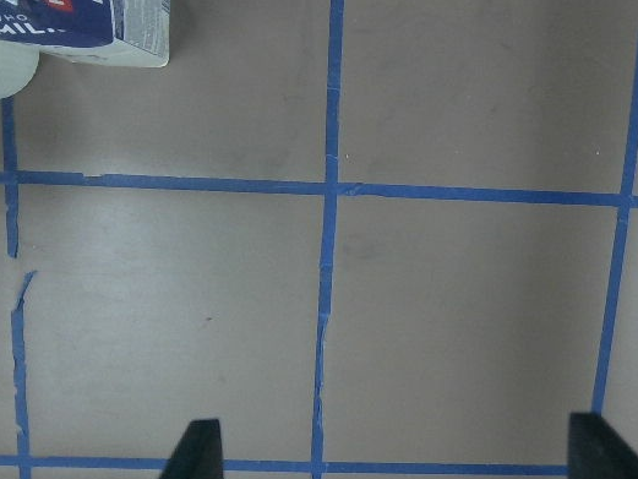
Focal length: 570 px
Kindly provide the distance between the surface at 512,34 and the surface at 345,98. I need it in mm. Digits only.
136
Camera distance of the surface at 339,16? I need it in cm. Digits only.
41.8
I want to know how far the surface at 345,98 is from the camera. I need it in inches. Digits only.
16.9
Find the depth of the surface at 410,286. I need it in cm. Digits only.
46.0
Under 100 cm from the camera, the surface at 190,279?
yes
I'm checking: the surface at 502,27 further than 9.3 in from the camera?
yes
